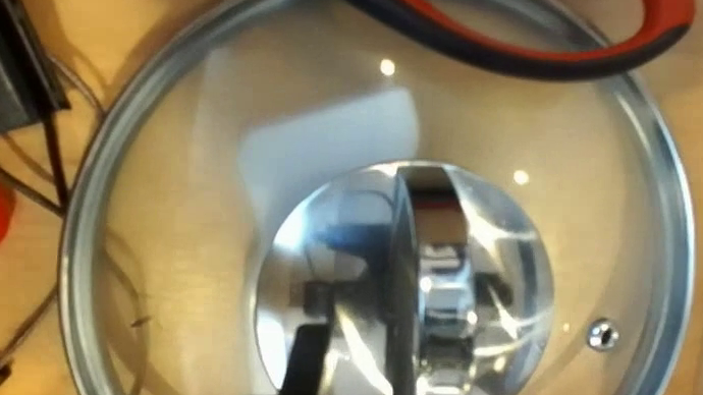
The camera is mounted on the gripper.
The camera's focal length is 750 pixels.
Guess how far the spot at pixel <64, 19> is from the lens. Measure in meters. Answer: The spot at pixel <64, 19> has a depth from the camera of 0.190 m.
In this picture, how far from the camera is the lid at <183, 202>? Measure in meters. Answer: Along the camera's viewing axis, the lid at <183, 202> is 0.205 m out.
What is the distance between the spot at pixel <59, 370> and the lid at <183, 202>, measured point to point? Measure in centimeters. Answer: The spot at pixel <59, 370> and the lid at <183, 202> sit about 6.2 cm from each other.
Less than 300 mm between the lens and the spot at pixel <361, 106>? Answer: yes
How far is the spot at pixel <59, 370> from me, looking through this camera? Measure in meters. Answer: The camera is separated from the spot at pixel <59, 370> by 0.215 m.
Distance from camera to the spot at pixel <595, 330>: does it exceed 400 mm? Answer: no
